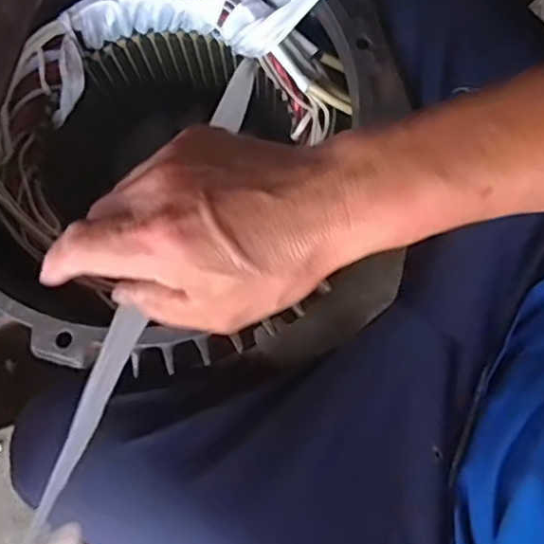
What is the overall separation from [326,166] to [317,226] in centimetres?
2.9

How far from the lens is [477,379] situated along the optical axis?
1.489 ft

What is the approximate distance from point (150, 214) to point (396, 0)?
0.324 m

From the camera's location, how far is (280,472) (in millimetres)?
448

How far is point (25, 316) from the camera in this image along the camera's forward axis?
0.446 metres

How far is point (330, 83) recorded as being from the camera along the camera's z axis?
0.528 metres

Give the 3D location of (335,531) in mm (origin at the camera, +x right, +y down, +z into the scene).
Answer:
(42, 161, 439)

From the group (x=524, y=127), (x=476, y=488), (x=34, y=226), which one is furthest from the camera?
(x=34, y=226)

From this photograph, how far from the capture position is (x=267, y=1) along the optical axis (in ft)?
1.765

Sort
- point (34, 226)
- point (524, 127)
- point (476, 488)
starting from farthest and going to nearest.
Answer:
point (34, 226) > point (476, 488) > point (524, 127)

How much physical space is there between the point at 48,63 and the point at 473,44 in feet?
1.217

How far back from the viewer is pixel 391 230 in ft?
0.918

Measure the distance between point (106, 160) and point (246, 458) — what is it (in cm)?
50.7

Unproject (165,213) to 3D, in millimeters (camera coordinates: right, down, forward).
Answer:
(-44, -25, 262)

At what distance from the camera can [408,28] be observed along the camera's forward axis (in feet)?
1.539

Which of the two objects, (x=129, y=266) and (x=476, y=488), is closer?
(x=129, y=266)

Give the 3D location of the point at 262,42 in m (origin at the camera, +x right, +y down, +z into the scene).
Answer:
(-0.008, -0.200, 0.522)

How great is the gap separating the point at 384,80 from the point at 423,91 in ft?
0.102

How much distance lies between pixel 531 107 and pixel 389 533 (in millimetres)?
290

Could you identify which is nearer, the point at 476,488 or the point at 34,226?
the point at 476,488

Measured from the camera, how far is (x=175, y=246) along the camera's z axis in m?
0.260

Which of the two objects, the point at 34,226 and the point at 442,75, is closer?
the point at 442,75

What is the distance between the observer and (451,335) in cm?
44.9
